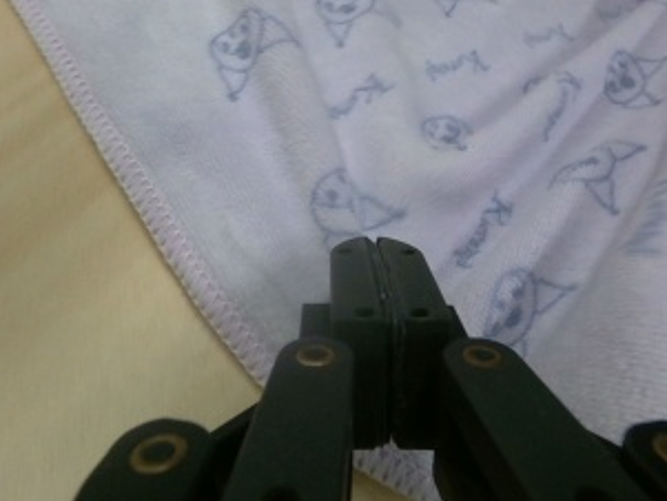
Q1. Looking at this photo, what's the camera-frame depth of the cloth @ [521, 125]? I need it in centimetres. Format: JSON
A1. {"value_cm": 16.8}

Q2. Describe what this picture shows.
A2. A black gripper with its jaws closed is held over a pale cloth printed with blue line drawings, which lies on a yellowish surface.

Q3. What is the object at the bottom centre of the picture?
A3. It is a black gripper with two jaws.

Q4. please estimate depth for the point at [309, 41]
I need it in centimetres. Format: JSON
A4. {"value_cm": 16.6}

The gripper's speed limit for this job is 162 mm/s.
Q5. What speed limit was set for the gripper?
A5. 162 mm/s

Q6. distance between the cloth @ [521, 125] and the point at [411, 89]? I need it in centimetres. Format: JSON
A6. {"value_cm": 4.1}

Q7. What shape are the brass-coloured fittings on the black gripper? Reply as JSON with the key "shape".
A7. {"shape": "round"}

